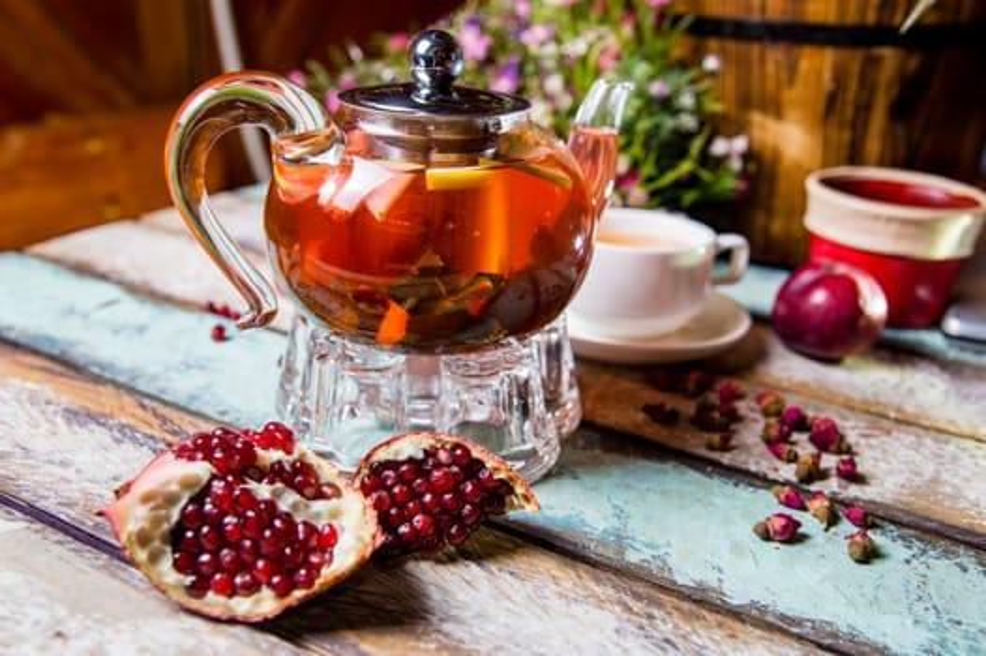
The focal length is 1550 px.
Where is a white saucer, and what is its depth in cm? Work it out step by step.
Position in the image: (673, 343)
Edge pixels: (576, 351), (750, 323)
Apparent size = sqrt((750 - 576)**2 + (351 - 323)**2) = 176 px
Actual size ~ 8.9 cm
Depth = focal length * actual size / apparent size = 1550 * 8.9 / 176 = 78.4 cm
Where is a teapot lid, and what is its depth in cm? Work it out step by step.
Position in the image: (433, 87)
Edge pixels: (340, 94), (529, 104)
Apparent size = sqrt((529 - 340)**2 + (104 - 94)**2) = 189 px
Actual size ~ 7.6 cm
Depth = focal length * actual size / apparent size = 1550 * 7.6 / 189 = 62.3 cm
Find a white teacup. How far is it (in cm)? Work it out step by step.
Position in the image: (653, 272)
Edge pixels: (568, 310), (743, 237)
Apparent size = sqrt((743 - 568)**2 + (310 - 237)**2) = 190 px
Actual size ~ 9.3 cm
Depth = focal length * actual size / apparent size = 1550 * 9.3 / 190 = 75.9 cm
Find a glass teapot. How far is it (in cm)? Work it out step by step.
Position in the image: (413, 252)
Edge pixels: (222, 75), (578, 417)
Apparent size = sqrt((578 - 222)**2 + (417 - 75)**2) = 494 px
Actual size ~ 20.0 cm
Depth = focal length * actual size / apparent size = 1550 * 20.0 / 494 = 62.8 cm
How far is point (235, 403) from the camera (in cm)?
71.1
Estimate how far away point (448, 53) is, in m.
0.624
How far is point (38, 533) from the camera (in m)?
0.597
